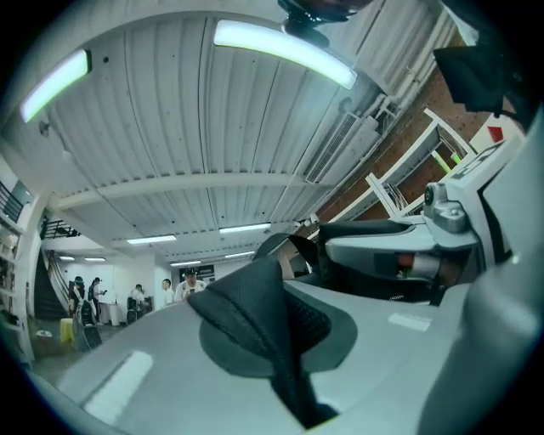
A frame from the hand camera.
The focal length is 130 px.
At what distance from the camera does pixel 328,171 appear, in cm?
198 cm.
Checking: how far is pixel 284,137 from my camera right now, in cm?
163 cm.
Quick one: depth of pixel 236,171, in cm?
196 cm.
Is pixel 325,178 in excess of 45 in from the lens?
Yes.
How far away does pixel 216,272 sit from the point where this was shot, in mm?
4579 mm.
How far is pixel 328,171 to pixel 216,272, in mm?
4986 mm.
